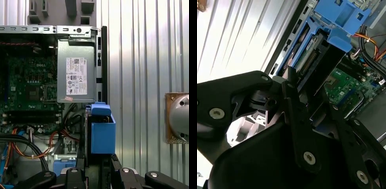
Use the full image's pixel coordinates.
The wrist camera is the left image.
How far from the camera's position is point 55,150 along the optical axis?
0.33m

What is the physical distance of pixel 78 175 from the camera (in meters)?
0.10

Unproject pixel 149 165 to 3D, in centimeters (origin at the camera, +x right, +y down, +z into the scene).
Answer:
(17.2, 22.1, 48.6)

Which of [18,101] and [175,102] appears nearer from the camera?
[18,101]

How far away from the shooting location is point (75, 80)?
1.052 feet

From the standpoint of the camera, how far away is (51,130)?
448 mm

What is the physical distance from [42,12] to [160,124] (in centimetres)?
49.4

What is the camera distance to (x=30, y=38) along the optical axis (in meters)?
0.32

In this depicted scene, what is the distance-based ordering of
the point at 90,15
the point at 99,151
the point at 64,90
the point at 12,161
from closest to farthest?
the point at 99,151
the point at 64,90
the point at 12,161
the point at 90,15

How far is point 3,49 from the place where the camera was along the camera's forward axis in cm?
34.1

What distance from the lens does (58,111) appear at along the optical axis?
0.45m

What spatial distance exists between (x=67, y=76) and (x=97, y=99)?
78 millimetres

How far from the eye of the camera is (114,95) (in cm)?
48.7

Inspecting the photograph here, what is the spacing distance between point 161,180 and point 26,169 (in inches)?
18.36

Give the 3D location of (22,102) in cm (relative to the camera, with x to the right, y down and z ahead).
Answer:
(-21.1, 2.2, 44.6)

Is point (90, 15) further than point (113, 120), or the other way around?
point (90, 15)

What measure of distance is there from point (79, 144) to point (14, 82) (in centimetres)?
26.0
